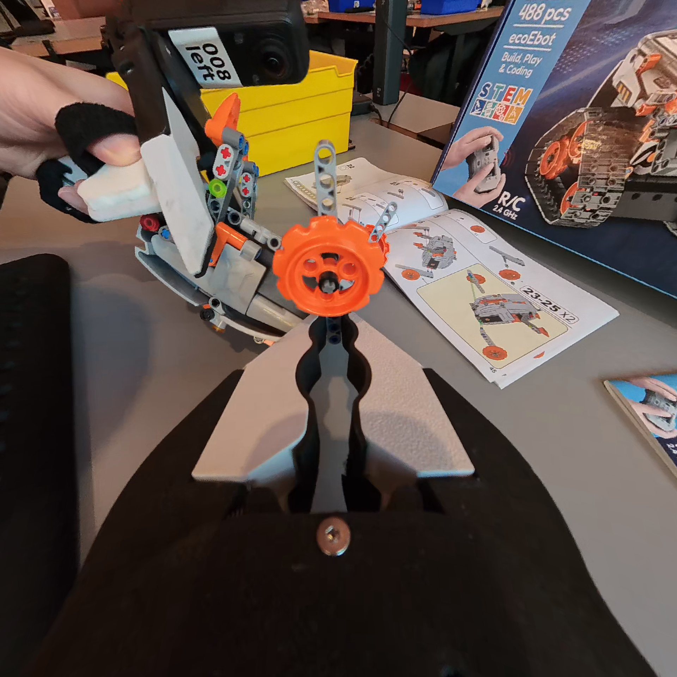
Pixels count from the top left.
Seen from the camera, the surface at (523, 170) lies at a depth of 242 millimetres.
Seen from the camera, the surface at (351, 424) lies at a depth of 162 millimetres.
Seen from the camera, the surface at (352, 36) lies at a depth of 2117 millimetres.
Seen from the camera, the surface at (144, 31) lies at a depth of 152 millimetres.
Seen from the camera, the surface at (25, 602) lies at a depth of 115 millimetres.
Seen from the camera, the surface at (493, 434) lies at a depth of 73 millimetres.
